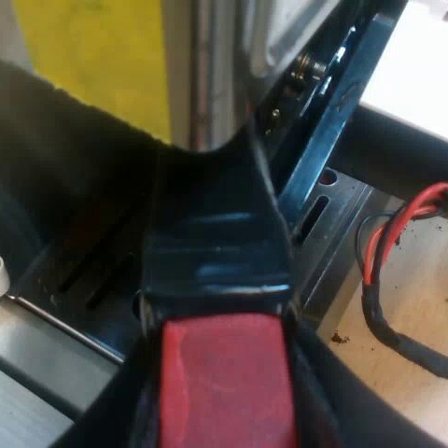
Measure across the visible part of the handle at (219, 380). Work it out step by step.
Real size ≈ 2.1 cm
Edges: (160, 380), (290, 380)
Apparent size = 290 - 160 = 130 px
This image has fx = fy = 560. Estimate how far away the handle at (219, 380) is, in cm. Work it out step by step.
Depth = focal length * real size / apparent size = 560 * 2.1 / 130 = 9.0 cm
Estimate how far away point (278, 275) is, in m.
0.095
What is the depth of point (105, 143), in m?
0.272
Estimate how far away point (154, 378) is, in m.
0.099
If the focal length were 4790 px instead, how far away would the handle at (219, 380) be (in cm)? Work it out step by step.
Depth = focal length * real size / apparent size = 4790 * 2.1 / 130 = 77.4 cm
